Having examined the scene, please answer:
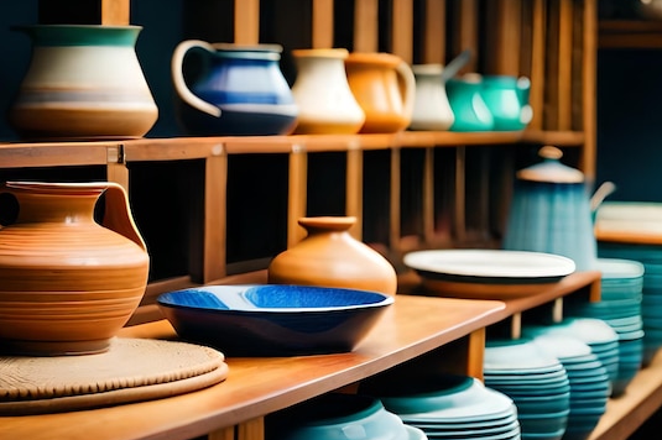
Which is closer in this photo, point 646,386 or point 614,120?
point 646,386

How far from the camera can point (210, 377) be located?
1.65 m

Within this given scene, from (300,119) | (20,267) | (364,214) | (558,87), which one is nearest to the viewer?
(20,267)

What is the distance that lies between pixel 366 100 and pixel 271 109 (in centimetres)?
49

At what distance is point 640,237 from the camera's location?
3682 mm

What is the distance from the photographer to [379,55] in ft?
9.48

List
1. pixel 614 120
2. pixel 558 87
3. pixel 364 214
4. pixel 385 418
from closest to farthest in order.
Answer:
pixel 385 418 < pixel 364 214 < pixel 558 87 < pixel 614 120

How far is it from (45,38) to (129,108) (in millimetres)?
157

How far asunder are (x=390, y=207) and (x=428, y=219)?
0.28 metres

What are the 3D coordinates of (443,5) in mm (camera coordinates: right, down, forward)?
(288, -550, 3526)

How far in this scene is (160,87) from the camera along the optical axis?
2751 millimetres

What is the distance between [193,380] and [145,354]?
15 cm

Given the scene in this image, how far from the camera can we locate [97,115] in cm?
199

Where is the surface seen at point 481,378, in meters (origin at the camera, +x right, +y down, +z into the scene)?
(0.27, 0.28, 2.43)

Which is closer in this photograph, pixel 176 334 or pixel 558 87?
pixel 176 334

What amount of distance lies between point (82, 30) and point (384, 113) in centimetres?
102

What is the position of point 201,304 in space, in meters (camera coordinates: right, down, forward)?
(-0.19, 0.13, 2.03)

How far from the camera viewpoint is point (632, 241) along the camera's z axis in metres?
3.69

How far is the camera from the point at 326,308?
1.87 metres

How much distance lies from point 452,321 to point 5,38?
90 centimetres

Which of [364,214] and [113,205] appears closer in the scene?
[113,205]

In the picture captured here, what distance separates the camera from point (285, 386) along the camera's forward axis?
1.67m

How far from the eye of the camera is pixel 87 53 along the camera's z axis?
2.00 metres
